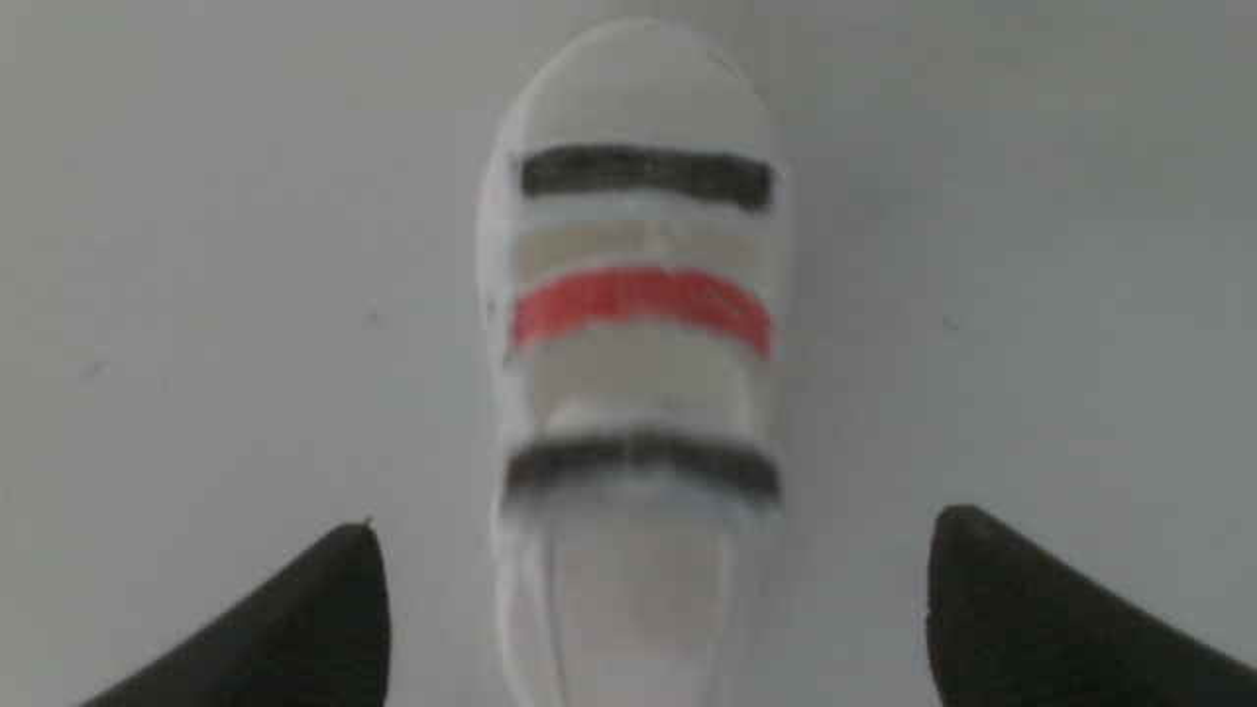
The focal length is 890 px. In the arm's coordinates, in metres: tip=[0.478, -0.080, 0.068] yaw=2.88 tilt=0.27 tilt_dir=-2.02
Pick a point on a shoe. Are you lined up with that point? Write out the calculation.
Shoe: at (633, 336)
Where the gripper would land: (649, 504)
Error right in the picture: about -0.001 m
Error up in the picture: about 0.029 m
Picture right, in the arm's axes = (cos(yaw), sin(yaw)) = (cos(2.88), sin(2.88)) = (-0.966, 0.259)
Picture up, in the arm's axes = (-sin(yaw), cos(yaw)) = (-0.259, -0.966)
Move = error right * picture right + error up * picture up = -0.001 * (-0.966, 0.259) + 0.029 * (-0.259, -0.966) = (-0.007, -0.028) m
Goal = tip + move = (0.478, -0.080) + (-0.007, -0.028) = (0.471, -0.108) m
Distance to move = sqrt((-0.007)^2 + (-0.028)^2) = 0.029 m
Lined up (within 0.02 m)? 0.029 >= 0.02, so no
